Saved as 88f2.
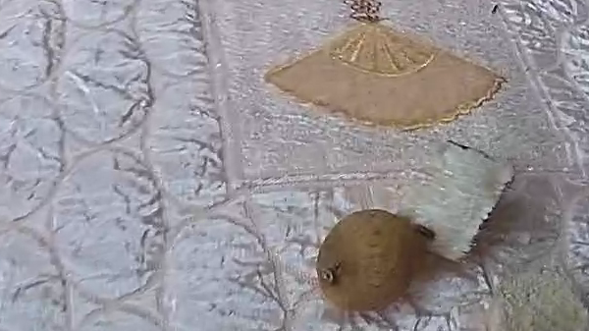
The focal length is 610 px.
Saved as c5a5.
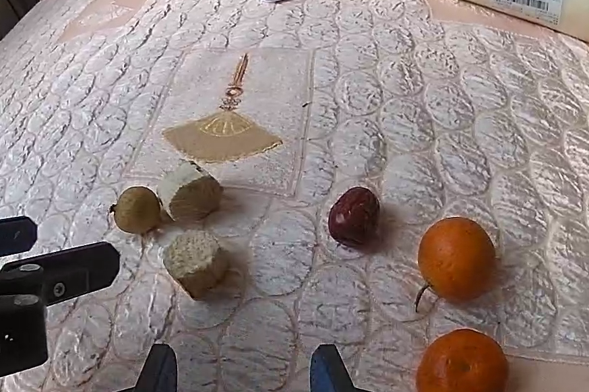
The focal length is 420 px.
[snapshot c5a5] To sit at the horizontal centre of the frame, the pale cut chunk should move right.
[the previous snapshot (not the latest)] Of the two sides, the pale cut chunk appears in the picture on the right.
